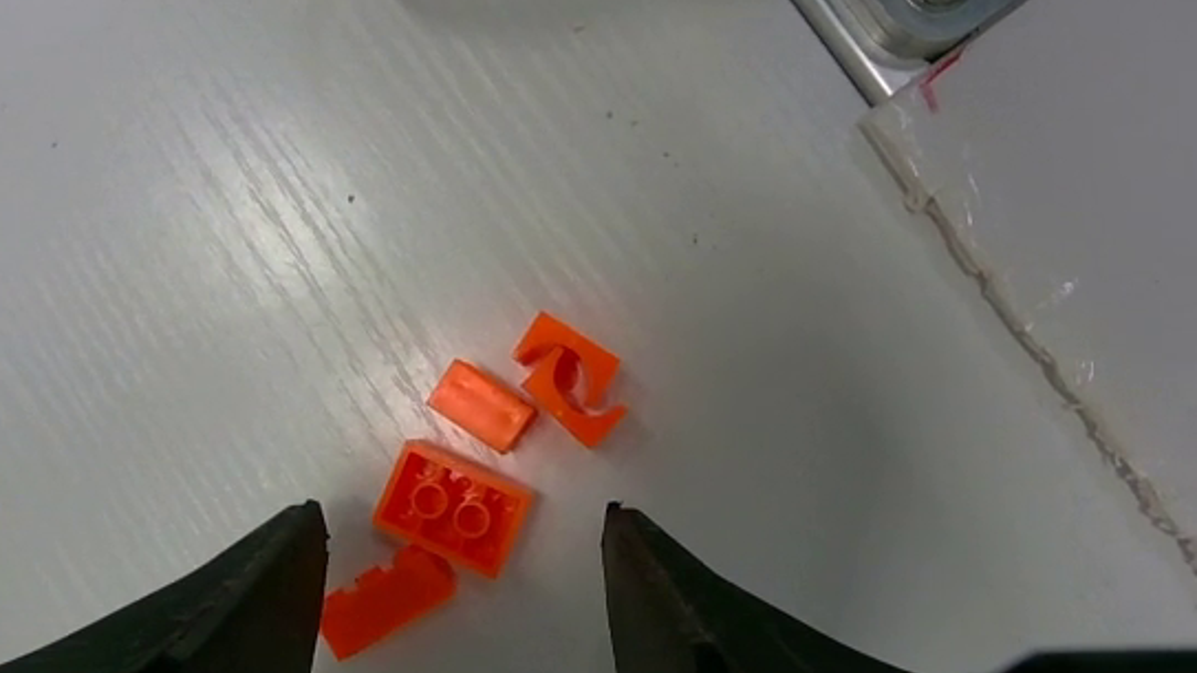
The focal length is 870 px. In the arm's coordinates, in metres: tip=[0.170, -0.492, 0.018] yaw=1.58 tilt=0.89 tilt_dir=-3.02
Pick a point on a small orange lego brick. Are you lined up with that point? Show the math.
Small orange lego brick: at (450, 506)
Spot straight below the gripper: (464, 529)
Gap right in the image ≈ -0.003 m
Gap up in the image ≈ 0.004 m
Image right, in the arm's axes = (cos(yaw), sin(yaw)) = (cos(1.58), sin(1.58)) = (-0.009, 1.000)
Image up, in the arm's axes = (-sin(yaw), cos(yaw)) = (-1.000, -0.009)
Move = gap right × image right + gap up × image up = -0.003 × (-0.009, 1.000) + 0.004 × (-1.000, -0.009) = (-0.004, -0.003) m
Goal = tip + move = (0.170, -0.492) + (-0.004, -0.003) = (0.166, -0.495) m
Length of the move = √((-0.004)² + (-0.003)²) = 0.005 m
Lined up (within 0.02 m)? 0.005 < 0.02, so yes
